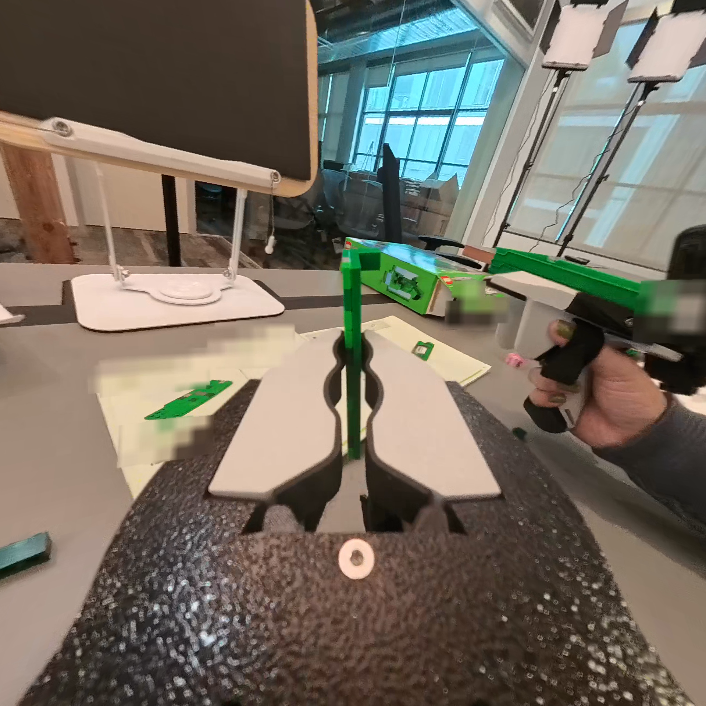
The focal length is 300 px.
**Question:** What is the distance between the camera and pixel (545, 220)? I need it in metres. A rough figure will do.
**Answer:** 3.72 metres

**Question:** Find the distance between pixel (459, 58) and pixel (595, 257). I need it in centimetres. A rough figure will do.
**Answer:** 305 centimetres

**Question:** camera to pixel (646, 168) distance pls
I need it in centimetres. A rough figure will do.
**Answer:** 303 centimetres

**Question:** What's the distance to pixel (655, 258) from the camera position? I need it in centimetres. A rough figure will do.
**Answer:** 307 centimetres

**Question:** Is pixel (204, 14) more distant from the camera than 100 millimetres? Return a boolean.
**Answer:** True

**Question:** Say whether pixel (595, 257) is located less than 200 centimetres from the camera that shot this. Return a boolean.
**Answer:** False

